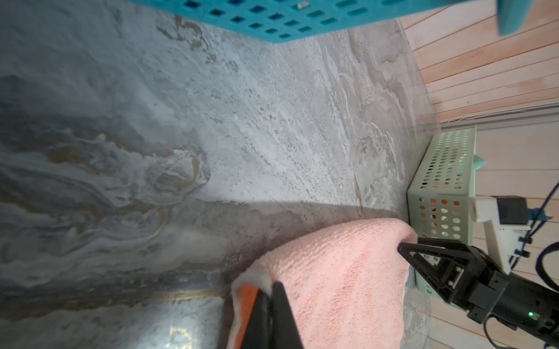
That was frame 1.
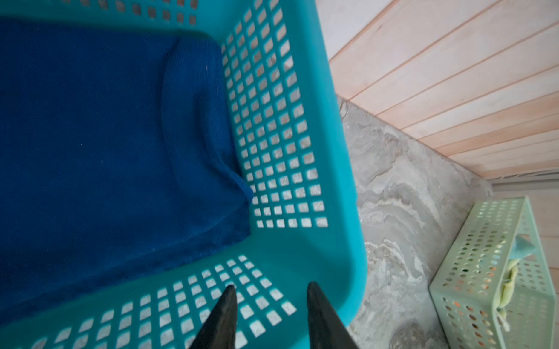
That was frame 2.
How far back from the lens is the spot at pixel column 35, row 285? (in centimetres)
approx. 12.0 centimetres

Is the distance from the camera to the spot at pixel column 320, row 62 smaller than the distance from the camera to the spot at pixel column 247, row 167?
yes

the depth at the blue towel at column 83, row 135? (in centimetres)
approx. 13.7 centimetres

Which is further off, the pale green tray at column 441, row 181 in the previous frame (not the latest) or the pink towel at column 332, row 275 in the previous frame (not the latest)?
the pale green tray

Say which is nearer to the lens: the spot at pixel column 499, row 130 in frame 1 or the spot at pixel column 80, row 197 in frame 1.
the spot at pixel column 80, row 197 in frame 1

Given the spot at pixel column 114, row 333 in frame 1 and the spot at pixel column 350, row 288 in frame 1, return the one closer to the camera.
the spot at pixel column 114, row 333 in frame 1

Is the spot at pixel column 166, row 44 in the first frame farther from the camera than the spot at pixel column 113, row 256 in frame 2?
no

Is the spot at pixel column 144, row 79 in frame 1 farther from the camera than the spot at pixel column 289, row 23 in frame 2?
no

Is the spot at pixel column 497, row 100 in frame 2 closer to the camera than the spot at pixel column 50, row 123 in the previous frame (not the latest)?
no

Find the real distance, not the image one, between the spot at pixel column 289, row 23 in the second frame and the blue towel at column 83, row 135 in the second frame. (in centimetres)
approx. 16.0 centimetres

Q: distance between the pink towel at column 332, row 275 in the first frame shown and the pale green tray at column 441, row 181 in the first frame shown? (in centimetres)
approx. 31.1 centimetres

